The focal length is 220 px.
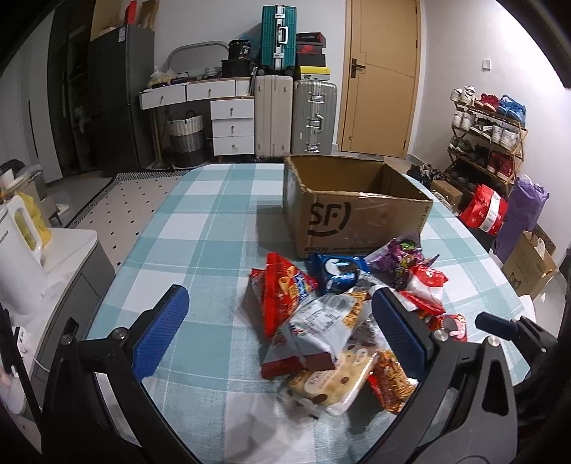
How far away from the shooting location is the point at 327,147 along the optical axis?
5.693 feet

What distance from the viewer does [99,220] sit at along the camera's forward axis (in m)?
1.107

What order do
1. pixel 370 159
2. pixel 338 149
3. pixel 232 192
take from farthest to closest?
pixel 338 149 → pixel 232 192 → pixel 370 159

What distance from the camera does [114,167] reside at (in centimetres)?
166.2

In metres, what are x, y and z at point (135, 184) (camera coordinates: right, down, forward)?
(-1.206, -0.333, 1.517)

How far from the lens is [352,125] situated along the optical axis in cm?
210.4

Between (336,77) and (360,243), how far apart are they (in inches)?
85.79

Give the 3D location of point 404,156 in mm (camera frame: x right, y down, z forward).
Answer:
(1532, -838, 2308)

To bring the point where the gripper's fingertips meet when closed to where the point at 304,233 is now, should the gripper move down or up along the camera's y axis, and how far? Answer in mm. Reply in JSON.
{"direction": "up", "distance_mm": 24}

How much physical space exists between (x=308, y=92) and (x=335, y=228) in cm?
157.3

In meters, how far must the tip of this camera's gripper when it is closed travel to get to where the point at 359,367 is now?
0.108

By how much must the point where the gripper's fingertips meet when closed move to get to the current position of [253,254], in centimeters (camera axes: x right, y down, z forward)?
(-3.9, 0.8, 18.2)

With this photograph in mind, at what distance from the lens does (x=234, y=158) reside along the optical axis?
181.0 centimetres

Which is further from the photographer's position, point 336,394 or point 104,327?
point 104,327

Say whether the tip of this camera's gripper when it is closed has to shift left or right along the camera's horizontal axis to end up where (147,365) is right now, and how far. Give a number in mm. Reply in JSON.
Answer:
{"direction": "left", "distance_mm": 48}

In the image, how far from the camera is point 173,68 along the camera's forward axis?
1542 millimetres

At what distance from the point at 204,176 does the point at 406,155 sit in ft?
8.510

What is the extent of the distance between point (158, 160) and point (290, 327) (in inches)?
83.54

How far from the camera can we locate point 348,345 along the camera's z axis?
17.6 centimetres

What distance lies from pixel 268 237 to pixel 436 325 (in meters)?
0.271

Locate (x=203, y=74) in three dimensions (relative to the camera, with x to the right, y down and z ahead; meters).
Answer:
(-0.678, -1.328, 1.527)

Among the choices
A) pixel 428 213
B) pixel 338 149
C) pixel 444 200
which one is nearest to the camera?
pixel 428 213

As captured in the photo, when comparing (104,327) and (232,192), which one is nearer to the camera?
(104,327)

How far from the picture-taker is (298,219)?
0.909 feet

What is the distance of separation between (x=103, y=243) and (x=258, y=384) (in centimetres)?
124.2

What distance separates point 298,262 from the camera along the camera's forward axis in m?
0.301

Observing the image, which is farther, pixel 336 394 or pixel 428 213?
pixel 428 213
